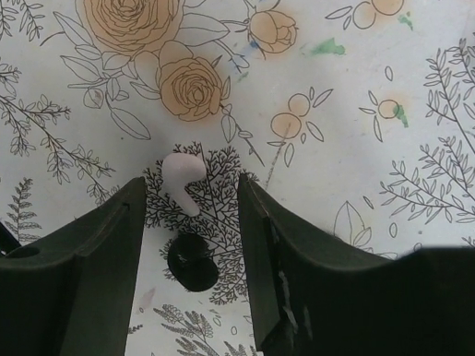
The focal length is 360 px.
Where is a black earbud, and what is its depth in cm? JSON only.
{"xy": [192, 261], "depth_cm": 16.8}
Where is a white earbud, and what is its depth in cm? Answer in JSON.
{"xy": [182, 178], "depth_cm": 16.3}
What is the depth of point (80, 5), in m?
0.14
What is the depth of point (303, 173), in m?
0.16
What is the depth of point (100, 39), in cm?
14.7
